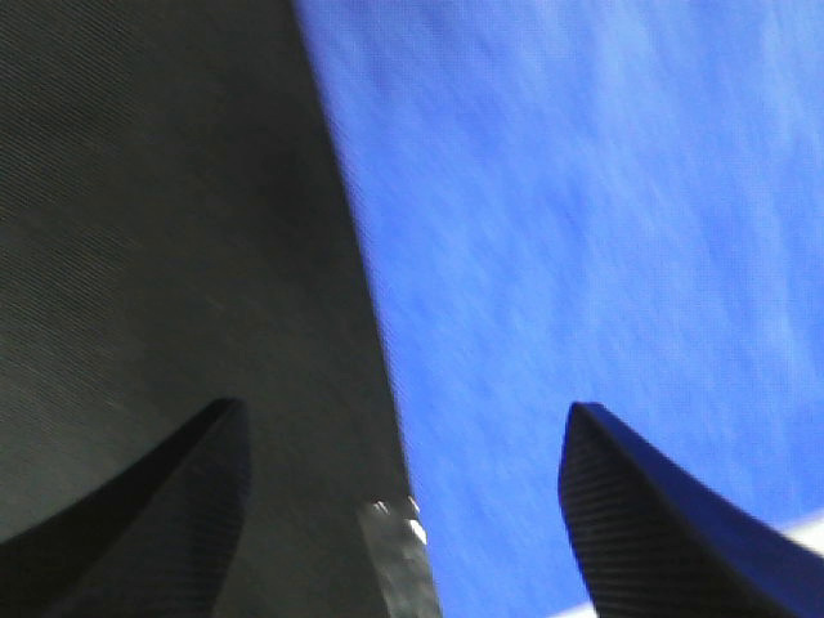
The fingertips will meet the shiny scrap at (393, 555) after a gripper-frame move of 0.2 in to the left, 6.7 in down and 5.9 in forward.
